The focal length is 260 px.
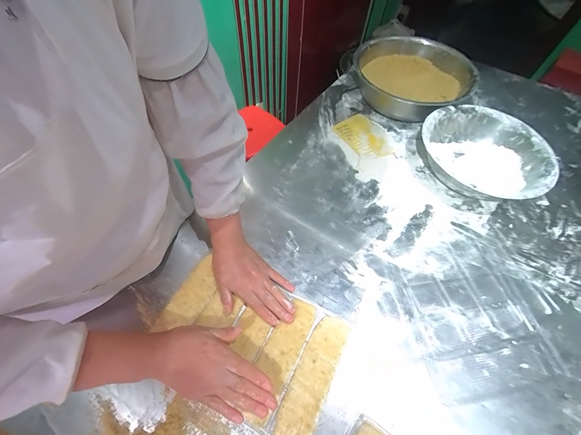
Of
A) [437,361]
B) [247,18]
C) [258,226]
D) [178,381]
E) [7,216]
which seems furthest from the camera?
[247,18]

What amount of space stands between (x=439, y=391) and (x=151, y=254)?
498 mm

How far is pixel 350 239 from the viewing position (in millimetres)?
540

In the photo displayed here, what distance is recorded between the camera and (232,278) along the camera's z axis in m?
0.452

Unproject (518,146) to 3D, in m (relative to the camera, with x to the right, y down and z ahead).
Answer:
(0.559, -0.173, 0.638)

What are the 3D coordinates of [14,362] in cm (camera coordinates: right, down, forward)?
(-26.6, 14.0, 25.1)

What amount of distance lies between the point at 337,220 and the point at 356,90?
0.483 m

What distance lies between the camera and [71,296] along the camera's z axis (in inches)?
12.41

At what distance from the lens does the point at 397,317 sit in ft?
1.546

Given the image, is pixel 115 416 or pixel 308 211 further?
pixel 308 211

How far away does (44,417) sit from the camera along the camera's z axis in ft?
1.250

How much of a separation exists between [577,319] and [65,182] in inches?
30.08

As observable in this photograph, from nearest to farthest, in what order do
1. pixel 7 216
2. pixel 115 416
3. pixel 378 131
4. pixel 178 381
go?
pixel 7 216 → pixel 178 381 → pixel 115 416 → pixel 378 131

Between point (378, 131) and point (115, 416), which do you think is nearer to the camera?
point (115, 416)

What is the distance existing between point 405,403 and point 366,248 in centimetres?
25.9

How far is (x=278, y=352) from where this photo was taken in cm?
42.2

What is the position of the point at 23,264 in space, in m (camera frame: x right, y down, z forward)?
(-0.193, 0.034, 0.189)

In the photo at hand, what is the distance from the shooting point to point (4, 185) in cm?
12.6

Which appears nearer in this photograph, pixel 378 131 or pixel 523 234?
pixel 523 234

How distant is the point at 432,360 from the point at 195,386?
0.372m

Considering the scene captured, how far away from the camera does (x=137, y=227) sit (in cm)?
33.8

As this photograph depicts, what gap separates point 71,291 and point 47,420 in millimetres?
247

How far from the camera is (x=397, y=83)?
808mm
